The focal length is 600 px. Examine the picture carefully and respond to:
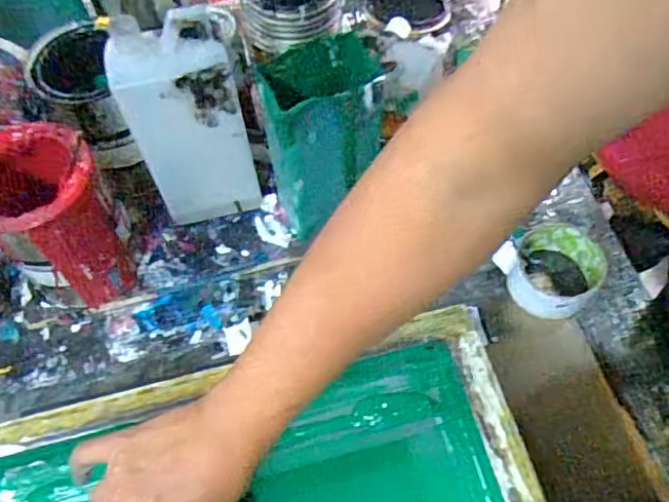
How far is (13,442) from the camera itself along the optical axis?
1.623 feet

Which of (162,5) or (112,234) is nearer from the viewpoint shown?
(112,234)

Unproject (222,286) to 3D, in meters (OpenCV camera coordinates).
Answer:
(-0.114, 0.037, 0.606)

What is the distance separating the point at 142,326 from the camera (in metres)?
0.593

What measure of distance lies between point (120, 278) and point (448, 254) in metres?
0.363

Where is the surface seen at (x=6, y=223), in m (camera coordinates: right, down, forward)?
(-0.258, -0.021, 0.473)

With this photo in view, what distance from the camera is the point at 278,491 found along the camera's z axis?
50.4 centimetres

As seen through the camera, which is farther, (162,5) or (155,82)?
(162,5)

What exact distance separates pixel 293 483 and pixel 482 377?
0.189 metres

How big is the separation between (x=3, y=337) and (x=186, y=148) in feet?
0.885

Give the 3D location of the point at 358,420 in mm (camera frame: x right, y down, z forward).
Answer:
(22, 154, 534)

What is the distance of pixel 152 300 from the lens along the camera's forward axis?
0.600m

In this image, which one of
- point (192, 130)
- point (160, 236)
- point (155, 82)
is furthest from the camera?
point (160, 236)

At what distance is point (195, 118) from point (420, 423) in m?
0.332

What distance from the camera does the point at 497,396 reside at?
50.3 centimetres

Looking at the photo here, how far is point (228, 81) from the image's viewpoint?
489 millimetres

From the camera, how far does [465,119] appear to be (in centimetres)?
30.8

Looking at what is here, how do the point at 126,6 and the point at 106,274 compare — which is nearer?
the point at 106,274

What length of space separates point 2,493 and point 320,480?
276mm

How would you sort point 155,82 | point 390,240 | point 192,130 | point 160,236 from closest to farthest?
point 390,240
point 155,82
point 192,130
point 160,236

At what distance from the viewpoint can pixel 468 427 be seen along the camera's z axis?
0.527m

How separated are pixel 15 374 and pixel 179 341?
0.158 m

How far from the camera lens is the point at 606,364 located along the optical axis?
1.853ft
